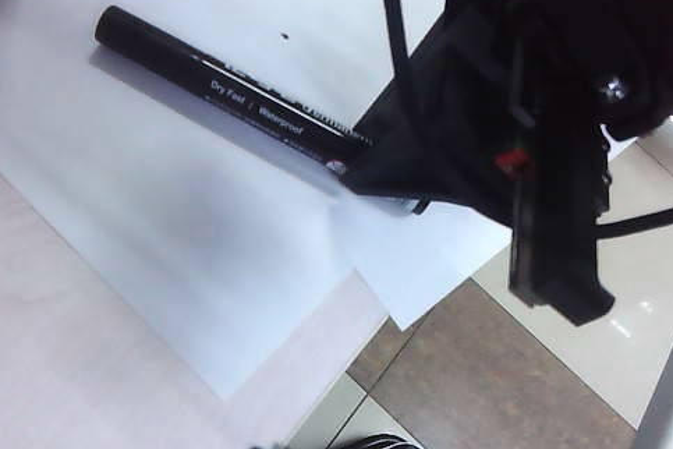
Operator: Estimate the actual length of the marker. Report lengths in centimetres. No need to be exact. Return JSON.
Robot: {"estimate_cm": 10}
